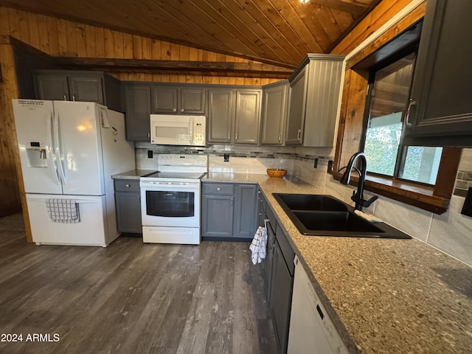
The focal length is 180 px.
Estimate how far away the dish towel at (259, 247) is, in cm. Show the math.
Edge pixels: (259, 226), (256, 264)
True span ~ 34.0 cm
Apparent span = sqrt((259 - 256)**2 + (264 - 226)**2) = 38 px
Depth = focal length * true span / apparent span = 180 * 34.0 / 38 = 161.1 cm
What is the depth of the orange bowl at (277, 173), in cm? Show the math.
Edge pixels: (266, 172), (286, 173)
True span ~ 29.5 cm
Apparent span = sqrt((286 - 266)**2 + (173 - 172)**2) = 20 px
Depth = focal length * true span / apparent span = 180 * 29.5 / 20 = 265.5 cm
